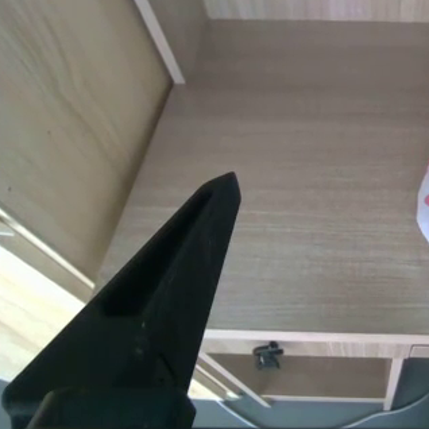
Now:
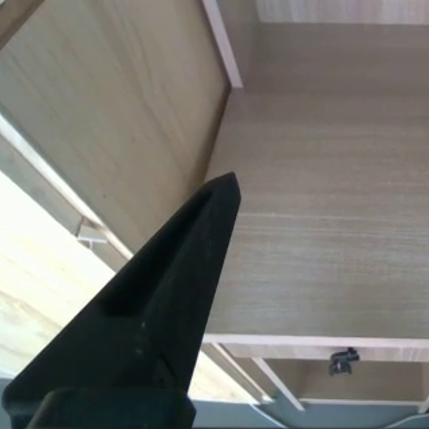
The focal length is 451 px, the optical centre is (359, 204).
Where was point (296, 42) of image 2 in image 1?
[242, 38]
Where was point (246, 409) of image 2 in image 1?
[214, 406]
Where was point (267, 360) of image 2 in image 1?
[210, 355]
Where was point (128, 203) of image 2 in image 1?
[43, 196]
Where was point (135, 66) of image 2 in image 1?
[48, 61]
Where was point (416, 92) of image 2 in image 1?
[357, 88]
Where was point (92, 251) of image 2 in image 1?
out of view
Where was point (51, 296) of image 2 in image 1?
out of view
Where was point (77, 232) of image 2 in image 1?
out of view
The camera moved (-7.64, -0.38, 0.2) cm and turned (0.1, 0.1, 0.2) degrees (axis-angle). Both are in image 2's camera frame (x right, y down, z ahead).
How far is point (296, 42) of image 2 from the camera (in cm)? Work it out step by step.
In image 1: (242, 38)
Lens distortion: small
Without the rotation = (242, 38) rotated by (-0.1, -0.1, -0.2) degrees = (241, 39)
Shift in x = 241 − 296 = -55 px
Pixels from centre = 241 − 359 = -118 px
Depth = (focal length × move right − pixels from centre × move ahead) / shift = (451 × (-7.64) − (-118) × 0.2) / (-55) = (-3445.64 − (-23.6)) / (-55) = -3422.04 / (-55) = 62.2 cm
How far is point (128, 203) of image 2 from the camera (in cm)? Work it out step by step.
In image 1: (43, 196)
Lens distortion: small
Without the rotation = (43, 196) rotated by (-0.1, -0.1, -0.2) degrees = (42, 198)
Shift in x = 42 − 128 = -86 px
Pixels from centre = 42 − 359 = -317 px
Depth = (focal length × move right − pixels from centre × move ahead) / shift = (451 × (-7.64) − (-317) × 0.2) / (-86) = (-3445.64 − (-63.4)) / (-86) = -3382.24 / (-86) = 39.3 cm
